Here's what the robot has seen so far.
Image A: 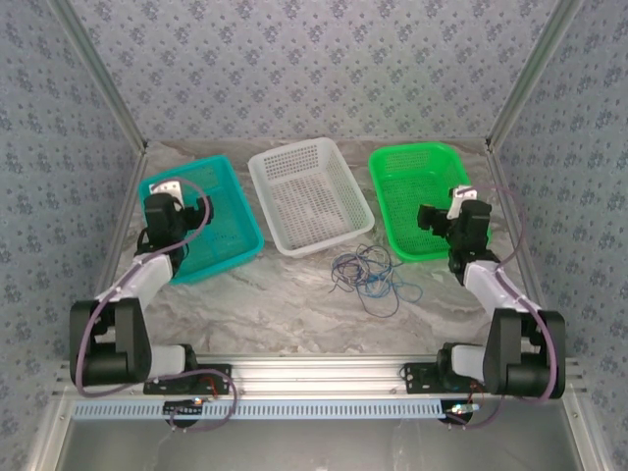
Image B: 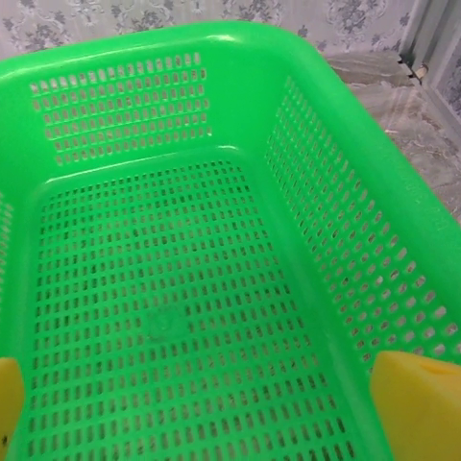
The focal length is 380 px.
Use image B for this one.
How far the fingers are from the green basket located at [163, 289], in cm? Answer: Something like 15.9cm.
